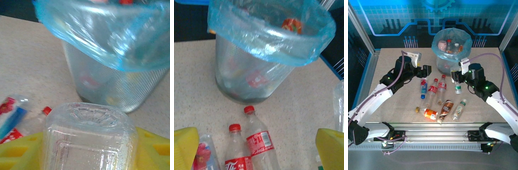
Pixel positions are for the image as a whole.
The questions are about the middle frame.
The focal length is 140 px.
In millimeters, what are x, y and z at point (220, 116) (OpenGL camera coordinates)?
(-111, -92, -394)

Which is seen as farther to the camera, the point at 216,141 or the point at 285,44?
the point at 216,141

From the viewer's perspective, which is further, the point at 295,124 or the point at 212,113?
the point at 295,124

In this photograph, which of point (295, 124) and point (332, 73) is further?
point (332, 73)

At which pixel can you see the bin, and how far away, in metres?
(269, 31), 0.208 metres

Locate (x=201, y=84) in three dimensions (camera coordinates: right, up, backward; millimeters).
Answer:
(-183, 2, -432)

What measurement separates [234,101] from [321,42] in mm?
289

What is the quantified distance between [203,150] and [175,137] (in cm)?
24.8

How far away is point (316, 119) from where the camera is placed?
0.501 m

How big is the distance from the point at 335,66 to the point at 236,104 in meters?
0.583

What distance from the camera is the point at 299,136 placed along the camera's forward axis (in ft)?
1.443

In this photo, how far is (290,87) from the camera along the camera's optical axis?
1.805 ft

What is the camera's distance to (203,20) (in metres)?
0.480

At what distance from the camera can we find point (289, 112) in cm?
48.2

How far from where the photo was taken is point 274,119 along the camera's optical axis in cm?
44.6

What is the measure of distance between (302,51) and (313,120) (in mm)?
333

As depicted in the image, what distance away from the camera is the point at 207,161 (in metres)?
0.276

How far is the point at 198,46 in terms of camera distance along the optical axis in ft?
1.699
